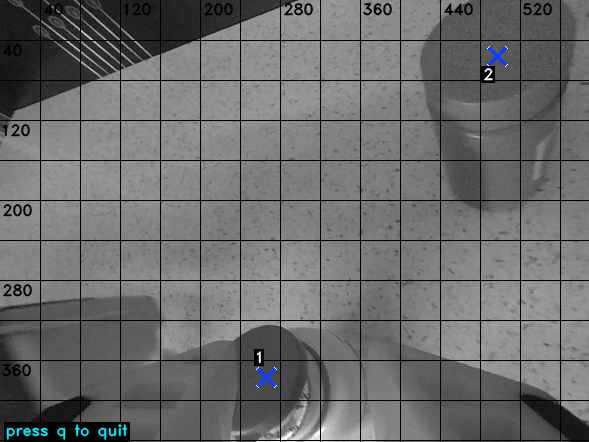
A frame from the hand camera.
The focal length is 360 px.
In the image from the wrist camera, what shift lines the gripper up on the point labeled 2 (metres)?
right by 0.070 meters, up by 0.070 meters
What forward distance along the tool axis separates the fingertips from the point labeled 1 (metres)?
0.019 meters
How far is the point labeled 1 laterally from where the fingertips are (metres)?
left by 0.011 meters
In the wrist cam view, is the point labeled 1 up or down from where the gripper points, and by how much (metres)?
down by 0.030 meters
